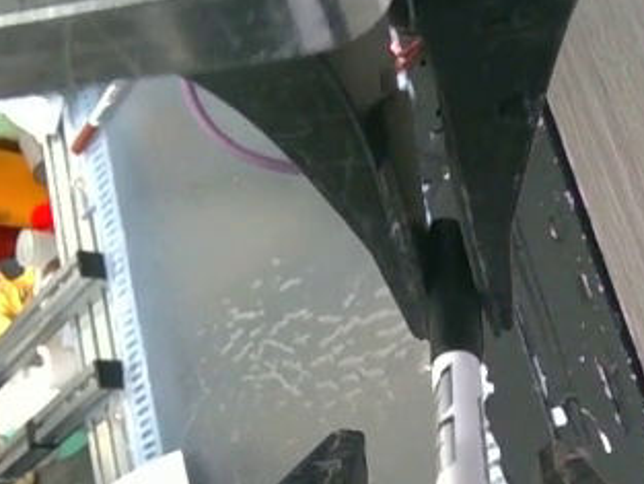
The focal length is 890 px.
Operator: Find the depth of the surface at x=5, y=211. Answer in mm. Roughly is fine.
Robot: About 2724 millimetres.
Operator: From this vantage point, how far off is the surface at x=149, y=5 in mm? Roughly is fine.
Robot: Around 77 millimetres.
Operator: What is the depth value of the surface at x=130, y=415 in mm? Roughly is fine.
Robot: Looks like 858 millimetres.
